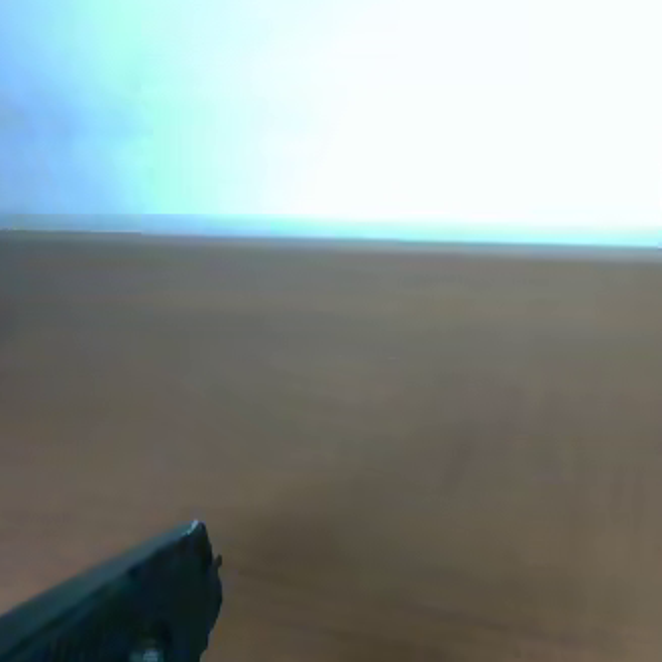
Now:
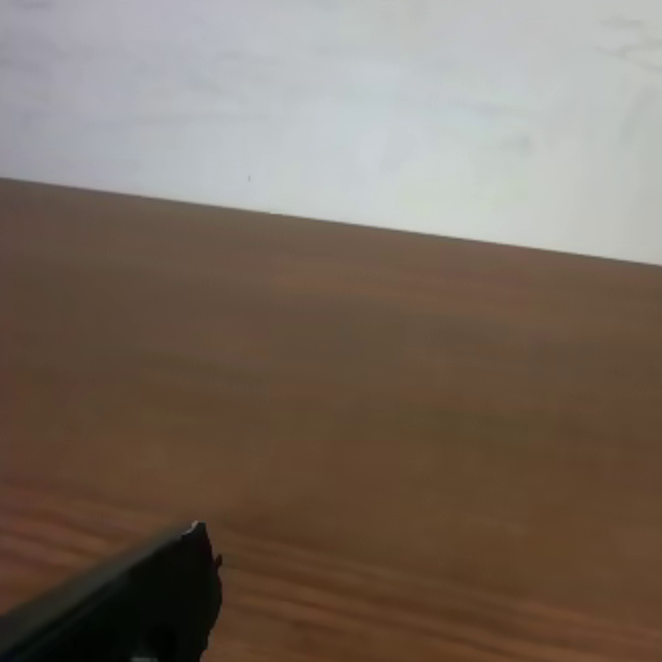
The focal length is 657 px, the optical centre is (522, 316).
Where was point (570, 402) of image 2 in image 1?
out of view
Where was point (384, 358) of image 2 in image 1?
[484, 384]
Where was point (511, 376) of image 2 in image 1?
[604, 392]
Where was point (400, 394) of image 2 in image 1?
[502, 420]
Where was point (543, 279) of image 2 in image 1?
[629, 283]
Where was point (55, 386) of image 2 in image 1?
[207, 436]
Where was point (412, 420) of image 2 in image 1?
[515, 447]
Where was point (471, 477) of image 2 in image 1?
[573, 501]
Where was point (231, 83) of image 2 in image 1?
[318, 127]
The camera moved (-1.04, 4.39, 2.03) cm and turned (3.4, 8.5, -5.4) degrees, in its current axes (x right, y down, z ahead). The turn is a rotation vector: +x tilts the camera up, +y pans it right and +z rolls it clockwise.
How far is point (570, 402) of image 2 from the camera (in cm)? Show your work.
Match in image 1: out of view, so can't triangulate
Estimated depth ≈ 43.4 cm
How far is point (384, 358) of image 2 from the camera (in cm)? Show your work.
Match in image 1: (484, 384)
Lens distortion: small
Corrected for the turn = (484, 384) rotated by (-3.4, -8.5, 5.4) degrees = (376, 417)
Shift in y = 417 - 358 = 59 px
Pixels from centre = 417 - 316 = 101 px
Depth = (focal length · move down - pixels from centre · move ahead) / shift = (657 · 4.39 - 101 · 2.03) / 59 = (2884.23 - 205.03) / 59 = 2679.2 / 59 = 45.4 cm
